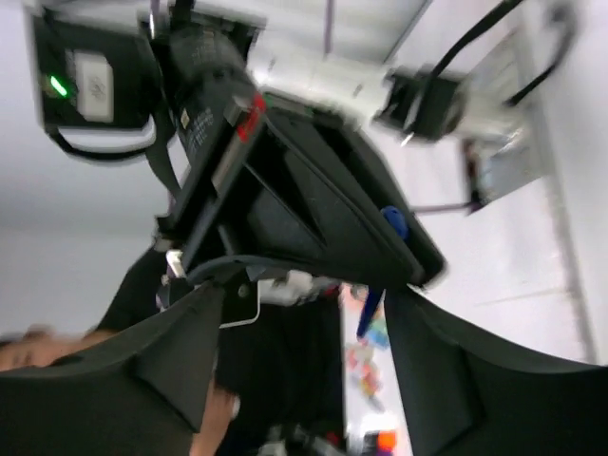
Query: how far away is the spot at pixel x=315, y=424 from the camera in this shot
[cm] Tell me briefly.
Result: 99.5 centimeters.
Query: how far away is the spot at pixel x=453, y=370 from the camera in this shot
[cm] Tell me briefly.
Result: 8.0 centimeters.
Query: how far away is the spot at pixel x=171, y=433 from the camera in this shot
[cm] Tell me briefly.
Result: 8.9 centimeters.
Query: how far away is the spot at pixel x=207, y=256 from the camera in this shot
[cm] Tell me briefly.
Result: 18.2 centimeters.
